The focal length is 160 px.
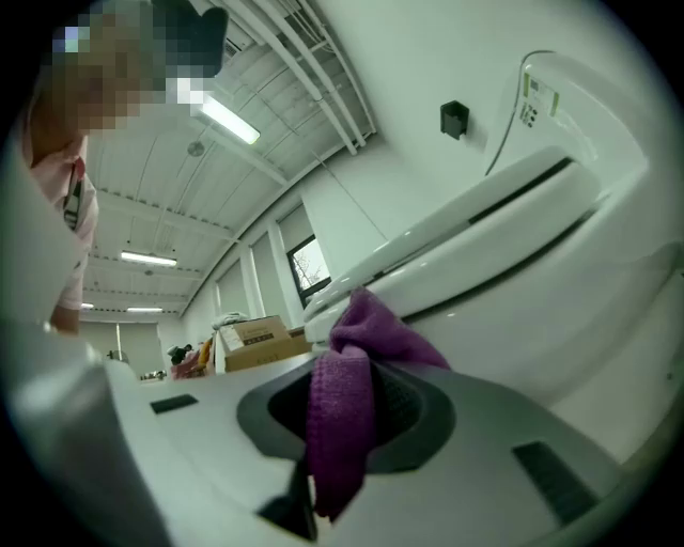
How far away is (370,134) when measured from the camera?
1927 millimetres

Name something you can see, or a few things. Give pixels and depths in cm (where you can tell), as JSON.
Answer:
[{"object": "toilet bowl", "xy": [556, 311]}, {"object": "purple cloth", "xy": [347, 416], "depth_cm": 6.4}]

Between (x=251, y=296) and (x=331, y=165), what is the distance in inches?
105.97

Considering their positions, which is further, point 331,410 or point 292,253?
point 292,253

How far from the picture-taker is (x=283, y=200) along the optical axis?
2.628m

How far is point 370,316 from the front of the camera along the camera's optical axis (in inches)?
3.95

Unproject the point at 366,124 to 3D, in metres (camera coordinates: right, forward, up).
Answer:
(0.283, 1.876, 2.140)

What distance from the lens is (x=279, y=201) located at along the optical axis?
2.678 m

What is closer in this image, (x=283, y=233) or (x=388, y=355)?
(x=388, y=355)

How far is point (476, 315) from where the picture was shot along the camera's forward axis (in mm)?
74

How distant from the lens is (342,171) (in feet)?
7.110

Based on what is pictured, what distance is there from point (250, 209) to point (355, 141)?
86.57 inches

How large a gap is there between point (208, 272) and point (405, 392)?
491.0 centimetres

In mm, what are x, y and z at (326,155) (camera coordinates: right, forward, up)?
(-309, 2163, 1769)

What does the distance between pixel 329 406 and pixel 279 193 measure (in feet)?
9.931

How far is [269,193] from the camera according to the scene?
101.09 inches

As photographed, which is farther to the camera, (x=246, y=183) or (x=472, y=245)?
(x=246, y=183)

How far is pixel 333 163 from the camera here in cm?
226.4
